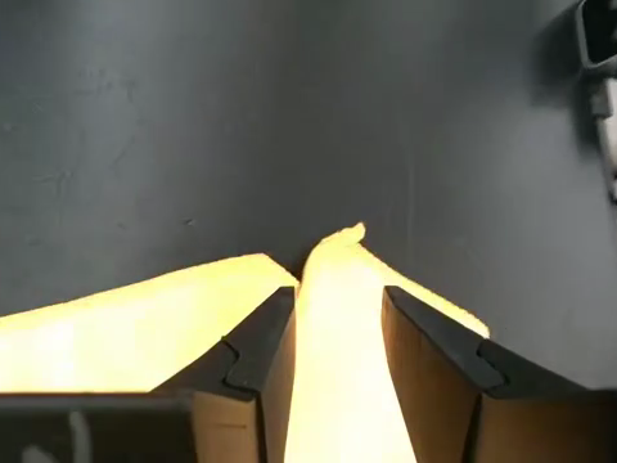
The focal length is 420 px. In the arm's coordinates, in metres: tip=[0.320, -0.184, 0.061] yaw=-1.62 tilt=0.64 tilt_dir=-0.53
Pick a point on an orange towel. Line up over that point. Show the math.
Orange towel: pixel (336, 277)
Spot straight below the gripper: (276, 313)
Error right in the image ≈ 0.020 m
Error up in the image ≈ 0.014 m
Image right, in the arm's axes = (cos(yaw), sin(yaw)) = (cos(-1.62), sin(-1.62)) = (-0.049, -0.999)
Image up, in the arm's axes = (-sin(yaw), cos(yaw)) = (0.999, -0.049)
Move = error right * image right + error up * image up = 0.020 * (-0.049, -0.999) + 0.014 * (0.999, -0.049) = (0.013, -0.021) m
Target = tip + move = (0.320, -0.184) + (0.013, -0.021) = (0.333, -0.205) m
Distance to move = sqrt(0.013^2 + (-0.021)^2) = 0.025 m
Lined up to begin with (within 0.02 m)? 0.025 >= 0.02, so no
